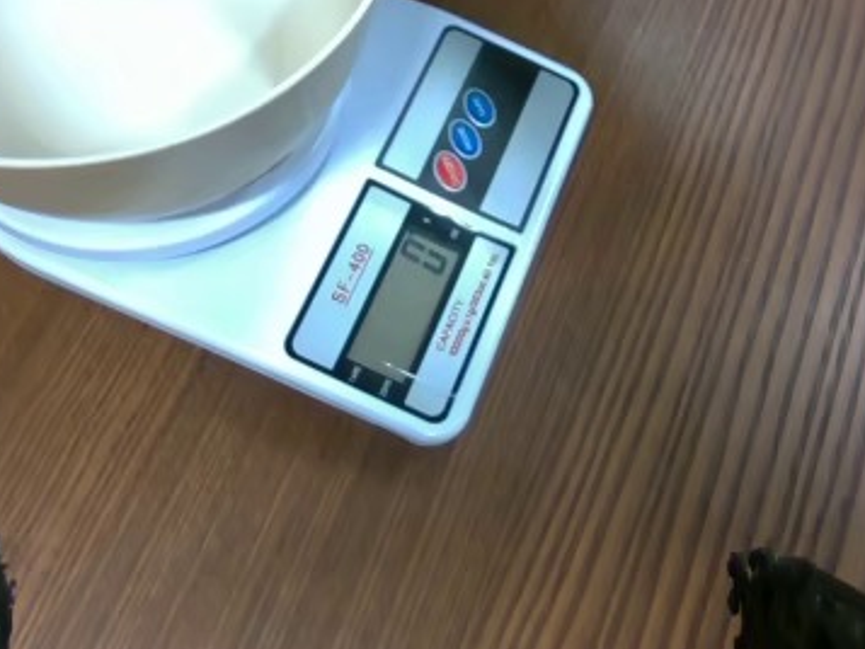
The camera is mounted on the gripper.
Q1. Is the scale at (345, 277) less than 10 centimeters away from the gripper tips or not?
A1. no

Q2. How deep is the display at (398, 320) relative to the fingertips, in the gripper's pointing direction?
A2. 15.7 centimeters

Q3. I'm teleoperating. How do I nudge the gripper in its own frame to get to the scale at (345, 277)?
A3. 1.5 centimeters left, 3.0 centimeters down, 16.5 centimeters forward

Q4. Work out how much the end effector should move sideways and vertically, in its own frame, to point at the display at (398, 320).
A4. 0.2 centimeters right, 4.2 centimeters down

